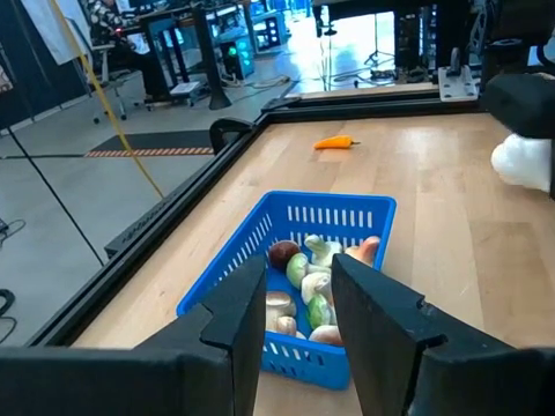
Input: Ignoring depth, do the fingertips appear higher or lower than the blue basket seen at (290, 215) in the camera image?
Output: lower
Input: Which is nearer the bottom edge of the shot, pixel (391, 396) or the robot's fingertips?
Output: pixel (391, 396)
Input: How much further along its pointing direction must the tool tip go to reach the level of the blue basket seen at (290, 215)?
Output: 21.8 centimeters
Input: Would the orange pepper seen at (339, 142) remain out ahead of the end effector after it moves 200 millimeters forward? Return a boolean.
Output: true
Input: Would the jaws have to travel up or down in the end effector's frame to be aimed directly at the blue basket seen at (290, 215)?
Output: down
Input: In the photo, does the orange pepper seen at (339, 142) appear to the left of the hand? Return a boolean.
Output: false
